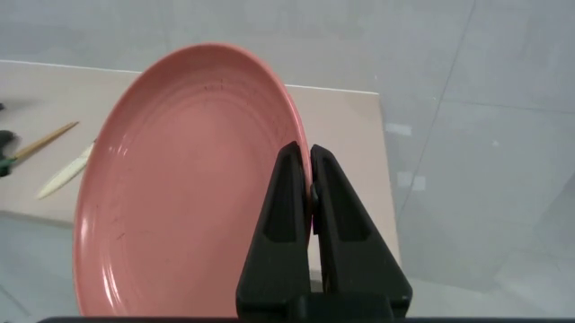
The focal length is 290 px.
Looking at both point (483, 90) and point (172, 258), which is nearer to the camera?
point (172, 258)

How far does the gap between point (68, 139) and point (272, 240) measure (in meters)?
0.67

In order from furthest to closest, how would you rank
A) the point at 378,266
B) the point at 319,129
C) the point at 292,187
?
1. the point at 319,129
2. the point at 292,187
3. the point at 378,266

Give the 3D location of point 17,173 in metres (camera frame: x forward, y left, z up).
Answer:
(0.499, 0.456, -0.016)

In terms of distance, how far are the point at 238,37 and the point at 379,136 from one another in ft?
1.55

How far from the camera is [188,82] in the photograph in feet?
0.55

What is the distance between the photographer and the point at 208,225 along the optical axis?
0.16m

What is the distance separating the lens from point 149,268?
6.72 inches

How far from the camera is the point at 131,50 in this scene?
90.9 centimetres

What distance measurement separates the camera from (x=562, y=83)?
676mm

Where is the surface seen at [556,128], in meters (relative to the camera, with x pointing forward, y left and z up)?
(0.741, -0.708, 0.092)

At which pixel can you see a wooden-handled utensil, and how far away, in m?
[45,142], 0.574 m

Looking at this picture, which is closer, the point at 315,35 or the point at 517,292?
the point at 315,35

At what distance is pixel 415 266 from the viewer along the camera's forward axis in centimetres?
119.7

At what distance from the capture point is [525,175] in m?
0.84

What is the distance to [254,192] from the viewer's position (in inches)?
5.71

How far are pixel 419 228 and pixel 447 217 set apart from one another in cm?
10.8

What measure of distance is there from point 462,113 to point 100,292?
86.8 centimetres
